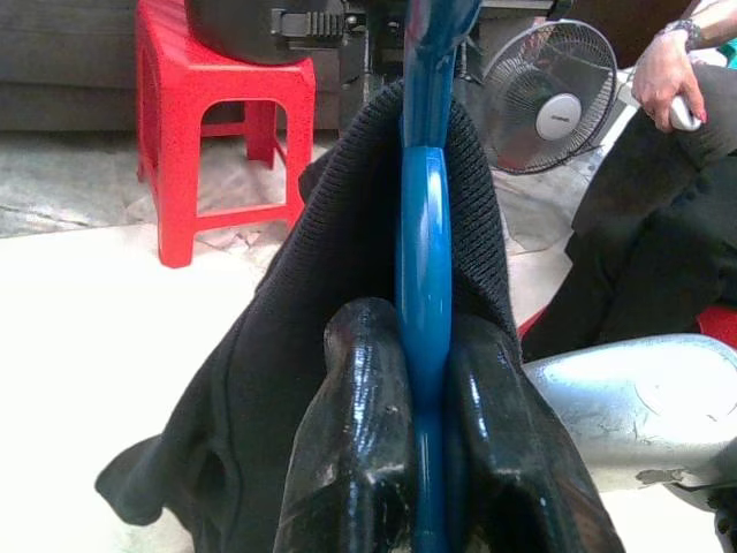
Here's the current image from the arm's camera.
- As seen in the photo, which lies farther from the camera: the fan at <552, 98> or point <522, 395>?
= fan at <552, 98>
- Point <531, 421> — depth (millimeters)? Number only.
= 63
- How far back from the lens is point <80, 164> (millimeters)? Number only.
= 1073
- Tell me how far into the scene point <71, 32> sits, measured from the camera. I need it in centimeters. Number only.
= 87
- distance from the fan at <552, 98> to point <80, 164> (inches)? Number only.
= 49
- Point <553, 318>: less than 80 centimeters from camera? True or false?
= false
